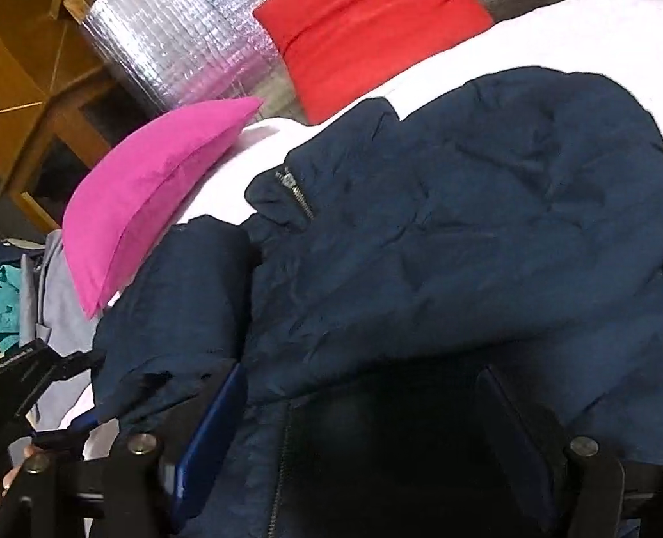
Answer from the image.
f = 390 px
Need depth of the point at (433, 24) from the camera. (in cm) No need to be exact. Around 58 centimetres.
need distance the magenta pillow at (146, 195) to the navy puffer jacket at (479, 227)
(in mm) Around 470 millimetres.
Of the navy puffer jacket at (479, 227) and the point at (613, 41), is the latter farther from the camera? Yes.
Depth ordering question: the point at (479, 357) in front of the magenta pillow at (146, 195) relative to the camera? Yes.
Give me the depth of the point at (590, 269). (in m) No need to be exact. Around 0.14 metres.
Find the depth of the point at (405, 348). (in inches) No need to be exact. Around 7 inches.
